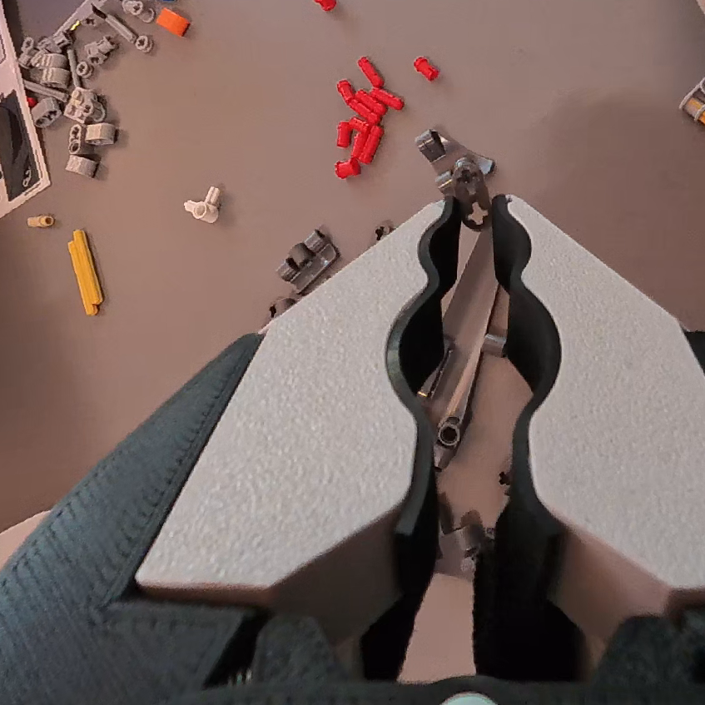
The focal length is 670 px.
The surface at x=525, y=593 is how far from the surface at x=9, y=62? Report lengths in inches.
About 14.5 inches
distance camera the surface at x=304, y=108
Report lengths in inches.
About 11.4 inches
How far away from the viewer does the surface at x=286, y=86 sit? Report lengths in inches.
About 11.6 inches
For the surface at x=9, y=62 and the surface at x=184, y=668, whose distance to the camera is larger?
The surface at x=9, y=62
